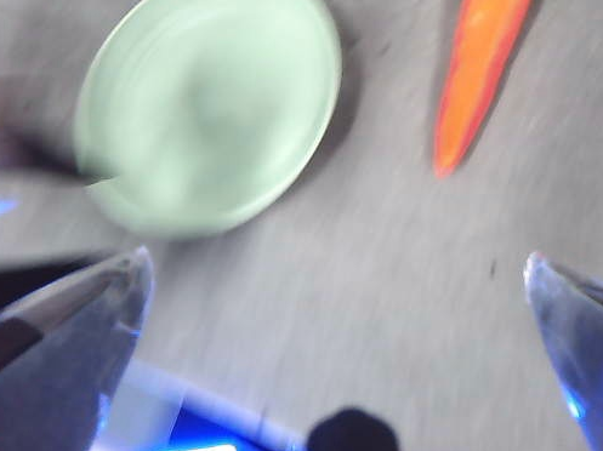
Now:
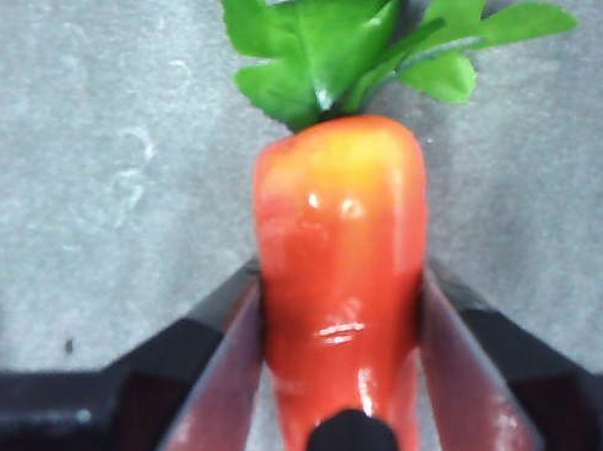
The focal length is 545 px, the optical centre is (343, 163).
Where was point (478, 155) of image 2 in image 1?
out of view
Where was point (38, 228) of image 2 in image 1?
[378, 6]
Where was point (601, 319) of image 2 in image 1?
out of view
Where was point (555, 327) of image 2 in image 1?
[583, 48]
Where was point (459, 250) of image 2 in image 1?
[548, 20]
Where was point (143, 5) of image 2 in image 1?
out of view
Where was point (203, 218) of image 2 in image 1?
[444, 6]
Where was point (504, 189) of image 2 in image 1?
out of view
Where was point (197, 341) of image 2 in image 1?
on the gripper
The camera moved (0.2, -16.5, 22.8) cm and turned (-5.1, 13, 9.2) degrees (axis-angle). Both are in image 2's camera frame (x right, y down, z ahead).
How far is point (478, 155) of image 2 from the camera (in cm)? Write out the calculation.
In image 1: out of view, so can't triangulate
Estimated depth ≈ 14.9 cm
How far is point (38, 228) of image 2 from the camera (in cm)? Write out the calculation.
In image 1: (378, 6)
Lens distortion: small
With the camera's turn undone = (378, 6) rotated by (5.1, -13, -9.2) degrees = (222, -45)
Disparity in y = -45 - 228 = -273 px
Pixels from centre = -45 - 163 = -208 px
Depth = (focal length · move down - pixels from centre · move ahead) / disparity = (545 · (-16.5) - (-208) · 22.8) / (-273) = (-8992.5 - (-4742.4)) / (-273) = -4250.1 / (-273) = 15.6 cm
